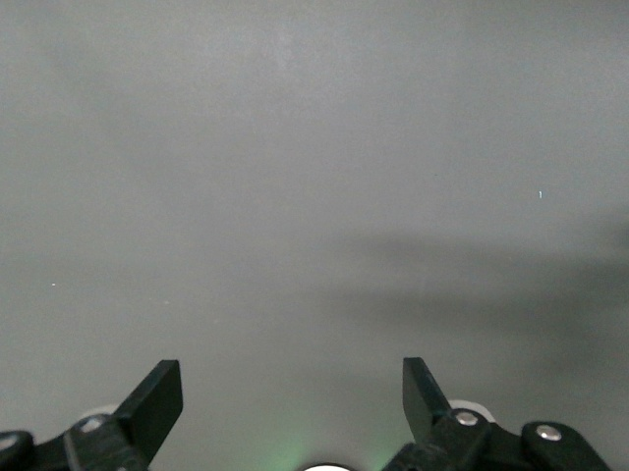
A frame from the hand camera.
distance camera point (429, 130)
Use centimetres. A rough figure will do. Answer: 48 centimetres
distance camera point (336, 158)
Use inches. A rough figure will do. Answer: 20 inches
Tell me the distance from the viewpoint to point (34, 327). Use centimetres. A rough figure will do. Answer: 61 centimetres
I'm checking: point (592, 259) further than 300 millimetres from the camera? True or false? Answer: true
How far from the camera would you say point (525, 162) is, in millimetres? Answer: 474 millimetres
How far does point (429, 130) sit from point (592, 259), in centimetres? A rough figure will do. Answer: 28 centimetres
